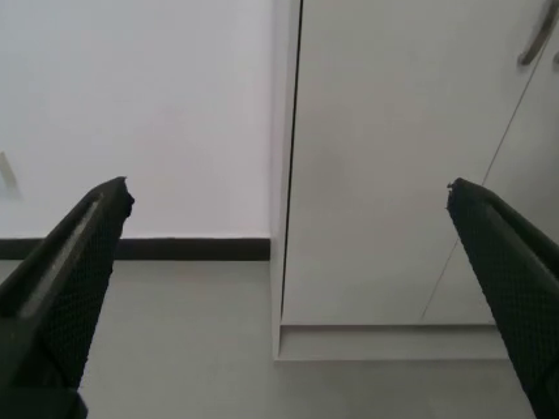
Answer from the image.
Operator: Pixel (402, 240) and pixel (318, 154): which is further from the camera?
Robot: Pixel (402, 240).
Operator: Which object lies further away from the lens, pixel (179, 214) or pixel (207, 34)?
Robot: Pixel (179, 214).
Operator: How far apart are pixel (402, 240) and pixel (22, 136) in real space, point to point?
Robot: Roughly 719 mm.
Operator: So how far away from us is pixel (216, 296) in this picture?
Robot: Roughly 964 mm.
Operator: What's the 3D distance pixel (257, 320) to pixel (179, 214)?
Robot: Roughly 292 mm.
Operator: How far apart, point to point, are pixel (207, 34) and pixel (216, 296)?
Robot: Roughly 559 mm.
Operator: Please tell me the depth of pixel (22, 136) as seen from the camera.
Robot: Roughly 789 mm.
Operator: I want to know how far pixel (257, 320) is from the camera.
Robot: Roughly 932 mm.
